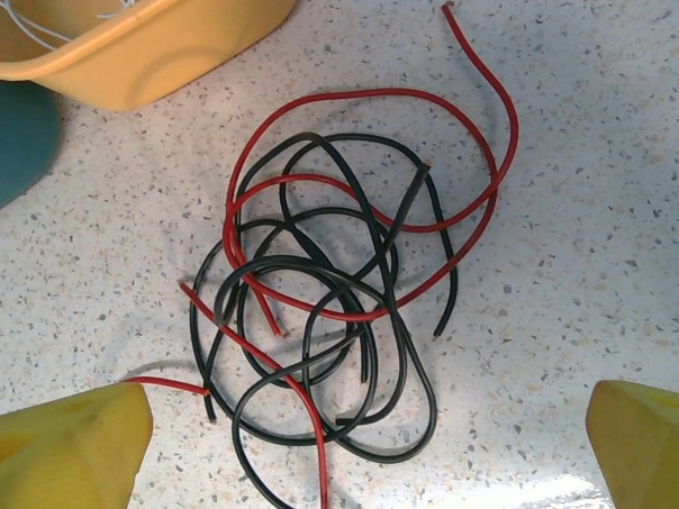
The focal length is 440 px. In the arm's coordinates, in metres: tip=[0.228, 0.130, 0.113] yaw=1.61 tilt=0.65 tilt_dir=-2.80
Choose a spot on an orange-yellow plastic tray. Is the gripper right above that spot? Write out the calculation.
Orange-yellow plastic tray: pixel (188, 25)
Where the gripper would land: (417, 359)
Gap right in the image ~ -0.087 m
Gap up in the image ~ 0.139 m
Image right, in the arm's axes = (cos(yaw), sin(yaw)) = (cos(1.61), sin(1.61)) = (-0.039, 0.999)
Image up, in the arm's axes = (-sin(yaw), cos(yaw)) = (-0.999, -0.039)
Move = gap right * image right + gap up * image up = -0.087 * (-0.039, 0.999) + 0.139 * (-0.999, -0.039) = (-0.135, -0.092) m
Target = tip + move = (0.228, 0.130) + (-0.135, -0.092) = (0.093, 0.038) m
Distance to move = sqrt((-0.135)**2 + (-0.092)**2) = 0.163 m
Lined up (within 0.02 m)? 0.163 >= 0.02, so no
